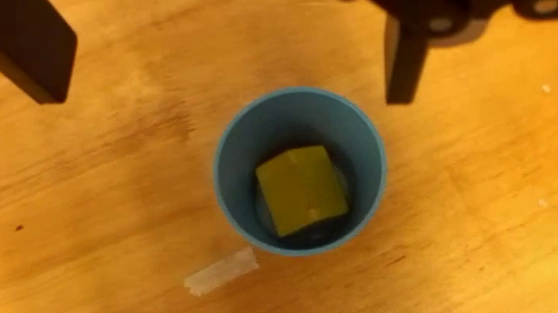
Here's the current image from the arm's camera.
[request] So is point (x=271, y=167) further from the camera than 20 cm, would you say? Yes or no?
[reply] Yes
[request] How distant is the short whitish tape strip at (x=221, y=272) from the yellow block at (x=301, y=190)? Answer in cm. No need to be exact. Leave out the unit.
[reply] 8
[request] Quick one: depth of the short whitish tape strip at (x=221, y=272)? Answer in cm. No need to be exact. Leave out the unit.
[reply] 35
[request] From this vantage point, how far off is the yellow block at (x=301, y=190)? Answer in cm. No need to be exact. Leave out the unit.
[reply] 31
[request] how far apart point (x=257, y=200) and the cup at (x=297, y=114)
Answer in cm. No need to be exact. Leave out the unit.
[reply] 7
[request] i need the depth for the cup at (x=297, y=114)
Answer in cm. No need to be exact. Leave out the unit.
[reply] 29
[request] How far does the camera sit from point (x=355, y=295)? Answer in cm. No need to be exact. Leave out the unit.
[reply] 34
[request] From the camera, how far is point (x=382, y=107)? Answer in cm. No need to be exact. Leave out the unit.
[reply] 37
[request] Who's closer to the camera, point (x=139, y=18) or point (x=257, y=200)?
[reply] point (x=257, y=200)
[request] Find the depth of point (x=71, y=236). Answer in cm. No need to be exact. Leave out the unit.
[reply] 36
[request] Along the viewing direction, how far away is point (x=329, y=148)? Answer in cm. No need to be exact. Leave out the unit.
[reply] 34
